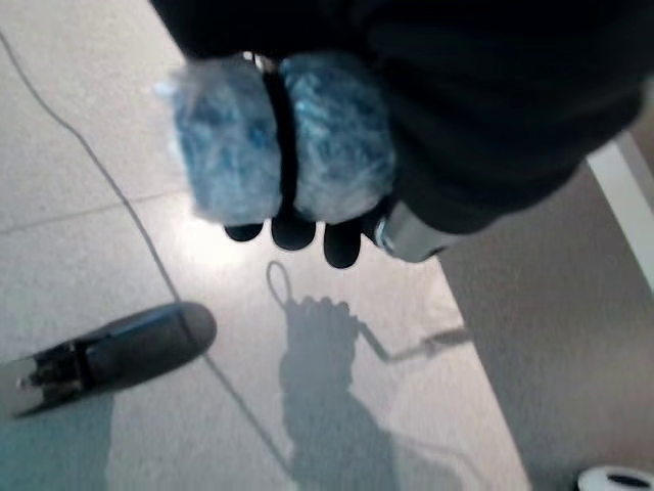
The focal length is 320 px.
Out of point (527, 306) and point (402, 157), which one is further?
point (527, 306)

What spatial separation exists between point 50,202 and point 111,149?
0.087 metres

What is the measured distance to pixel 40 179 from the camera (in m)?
0.353

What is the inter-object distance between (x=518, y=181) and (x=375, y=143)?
3.6 cm

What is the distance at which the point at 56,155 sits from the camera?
0.362 metres

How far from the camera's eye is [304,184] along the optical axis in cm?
8.7

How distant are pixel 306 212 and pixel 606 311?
22.03 inches

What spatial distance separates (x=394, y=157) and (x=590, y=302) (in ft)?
1.729

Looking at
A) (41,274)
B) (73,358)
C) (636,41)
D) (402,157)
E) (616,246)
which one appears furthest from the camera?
(616,246)

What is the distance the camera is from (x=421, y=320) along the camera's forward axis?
40.0 centimetres

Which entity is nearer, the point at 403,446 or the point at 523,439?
the point at 403,446

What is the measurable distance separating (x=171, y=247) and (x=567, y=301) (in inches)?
20.92

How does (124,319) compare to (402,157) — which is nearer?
(402,157)

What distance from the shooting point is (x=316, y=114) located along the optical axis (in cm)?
7.9

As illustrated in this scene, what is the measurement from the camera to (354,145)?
0.083 meters

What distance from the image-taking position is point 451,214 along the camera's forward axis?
8.4 centimetres

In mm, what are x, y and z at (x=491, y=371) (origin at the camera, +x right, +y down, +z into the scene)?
(201, 138, 407)

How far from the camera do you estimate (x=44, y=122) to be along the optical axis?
369 mm

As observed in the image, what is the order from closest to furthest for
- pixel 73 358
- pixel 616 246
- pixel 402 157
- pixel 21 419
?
pixel 402 157, pixel 73 358, pixel 21 419, pixel 616 246

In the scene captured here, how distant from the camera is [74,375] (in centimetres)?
26.3

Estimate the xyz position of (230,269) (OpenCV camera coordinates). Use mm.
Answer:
(-119, 7, 369)

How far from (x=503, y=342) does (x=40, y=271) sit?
543mm

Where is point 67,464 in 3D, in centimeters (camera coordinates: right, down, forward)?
(-25.0, 19.0, 29.9)
